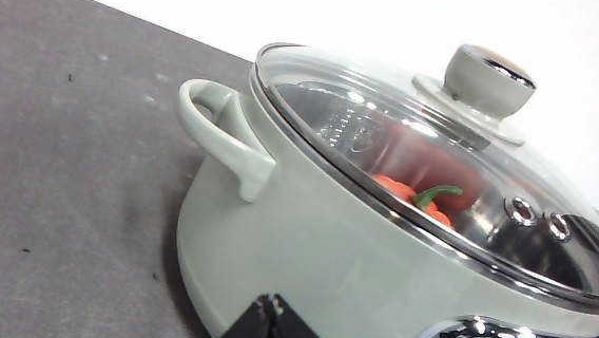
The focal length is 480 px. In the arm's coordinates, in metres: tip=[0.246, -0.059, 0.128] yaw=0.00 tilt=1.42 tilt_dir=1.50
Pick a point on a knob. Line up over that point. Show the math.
Knob: at (489, 76)
Going straight down, the gripper lands: below the picture
Error right in the picture ≈ 0.089 m
Error up in the picture ≈ 0.145 m
Picture right, in the arm's axes = (cos(yaw), sin(yaw)) = (cos(0.00), sin(0.00)) = (1.000, 0.000)
Picture up, in the arm's axes = (-sin(yaw), cos(yaw)) = (0.000, 1.000)
Move = error right × picture right + error up × picture up = 0.089 × (1.000, 0.000) + 0.145 × (0.000, 1.000) = (0.089, 0.145) m
New position = tip + move = (0.246, -0.059) + (0.089, 0.145) = (0.335, 0.086) m
Distance to move = √(0.089² + 0.145²) = 0.170 m
Lined up before the move (within 0.02 m)? 0.170 ≥ 0.02, so no
